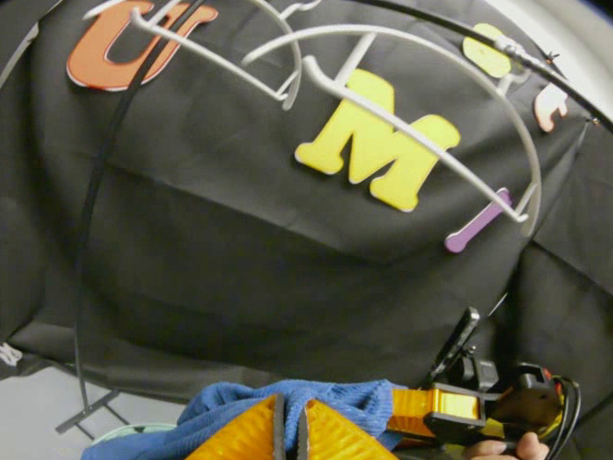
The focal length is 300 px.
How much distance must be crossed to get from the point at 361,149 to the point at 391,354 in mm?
700

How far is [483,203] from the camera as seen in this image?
0.699 m

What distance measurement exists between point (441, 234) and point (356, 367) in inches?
21.86

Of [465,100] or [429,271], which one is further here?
[429,271]

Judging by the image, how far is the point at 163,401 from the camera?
0.846 m

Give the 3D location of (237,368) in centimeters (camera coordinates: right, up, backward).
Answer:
(-23.6, -53.1, -88.2)

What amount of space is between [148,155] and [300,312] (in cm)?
59.2

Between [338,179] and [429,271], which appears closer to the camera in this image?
[338,179]

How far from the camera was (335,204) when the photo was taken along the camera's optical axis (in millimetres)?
641

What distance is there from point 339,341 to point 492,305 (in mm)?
522

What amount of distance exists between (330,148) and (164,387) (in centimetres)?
101.0

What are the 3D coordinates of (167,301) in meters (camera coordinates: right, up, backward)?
(-0.359, -0.201, -0.676)

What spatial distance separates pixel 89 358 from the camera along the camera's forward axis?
708 millimetres

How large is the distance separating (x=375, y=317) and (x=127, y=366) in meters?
0.846

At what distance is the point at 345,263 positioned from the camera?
0.723m

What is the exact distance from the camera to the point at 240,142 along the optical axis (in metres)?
0.533

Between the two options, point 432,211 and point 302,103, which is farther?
point 432,211

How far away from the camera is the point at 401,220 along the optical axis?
27.46 inches

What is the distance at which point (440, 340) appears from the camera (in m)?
0.811

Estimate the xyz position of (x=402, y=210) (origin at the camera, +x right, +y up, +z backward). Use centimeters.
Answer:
(23.1, 5.8, -68.7)

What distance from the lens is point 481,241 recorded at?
2.454 ft
